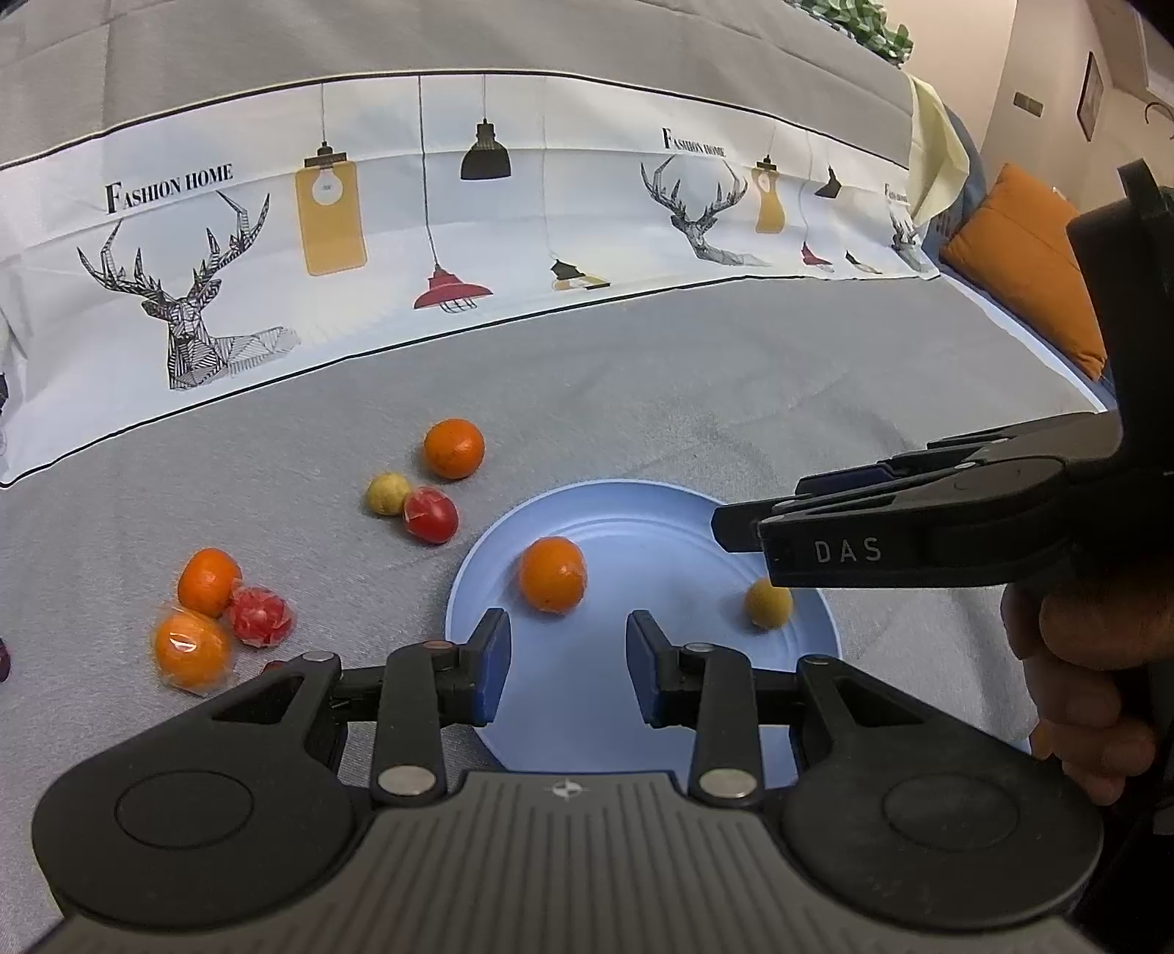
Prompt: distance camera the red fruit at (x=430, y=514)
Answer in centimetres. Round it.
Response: Roughly 30 cm.

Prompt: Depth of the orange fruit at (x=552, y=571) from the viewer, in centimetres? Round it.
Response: Roughly 26 cm.

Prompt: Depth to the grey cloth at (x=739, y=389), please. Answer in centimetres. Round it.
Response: Roughly 46 cm.

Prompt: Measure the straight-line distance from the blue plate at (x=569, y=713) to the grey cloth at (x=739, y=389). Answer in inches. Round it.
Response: Roughly 13 in.

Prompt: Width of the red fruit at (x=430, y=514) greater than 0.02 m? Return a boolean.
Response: True

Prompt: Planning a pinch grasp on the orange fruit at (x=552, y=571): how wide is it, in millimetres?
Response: Roughly 34 mm.

